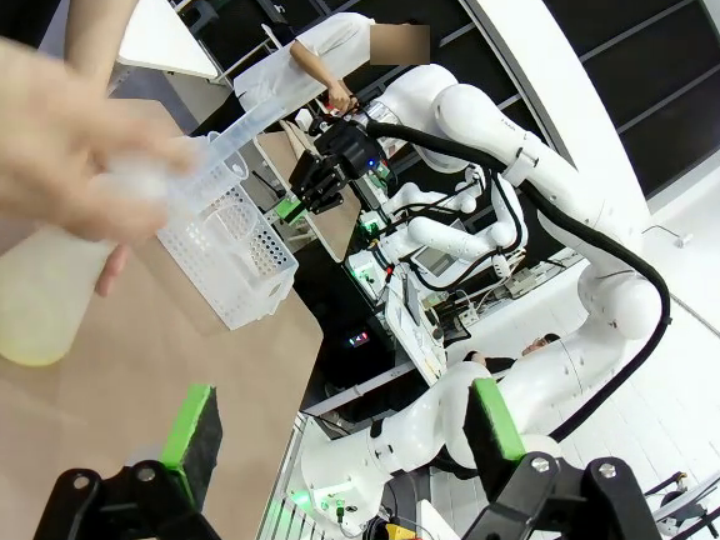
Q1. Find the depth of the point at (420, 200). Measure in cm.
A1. 251.1

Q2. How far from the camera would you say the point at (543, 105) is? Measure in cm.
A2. 382.7

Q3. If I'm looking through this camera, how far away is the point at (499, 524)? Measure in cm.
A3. 8.2

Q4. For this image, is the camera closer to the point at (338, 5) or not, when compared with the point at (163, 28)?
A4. No

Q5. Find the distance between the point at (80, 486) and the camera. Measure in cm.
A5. 8.7

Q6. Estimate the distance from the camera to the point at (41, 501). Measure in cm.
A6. 25.3

